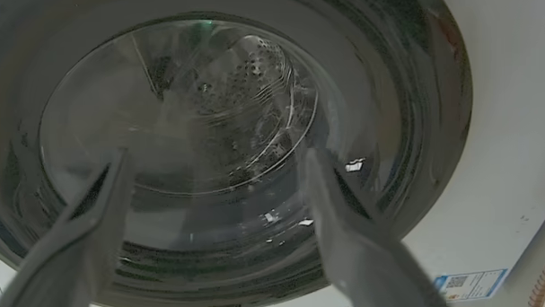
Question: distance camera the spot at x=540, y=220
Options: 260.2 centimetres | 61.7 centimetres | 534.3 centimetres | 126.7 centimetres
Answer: 61.7 centimetres

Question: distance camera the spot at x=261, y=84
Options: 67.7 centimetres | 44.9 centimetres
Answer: 44.9 centimetres

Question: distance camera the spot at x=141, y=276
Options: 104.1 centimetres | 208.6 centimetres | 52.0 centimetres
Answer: 52.0 centimetres

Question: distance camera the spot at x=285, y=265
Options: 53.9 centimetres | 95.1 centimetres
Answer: 53.9 centimetres

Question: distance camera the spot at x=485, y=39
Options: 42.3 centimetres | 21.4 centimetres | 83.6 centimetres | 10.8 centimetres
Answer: 42.3 centimetres

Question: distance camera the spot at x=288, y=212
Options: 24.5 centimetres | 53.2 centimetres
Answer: 53.2 centimetres

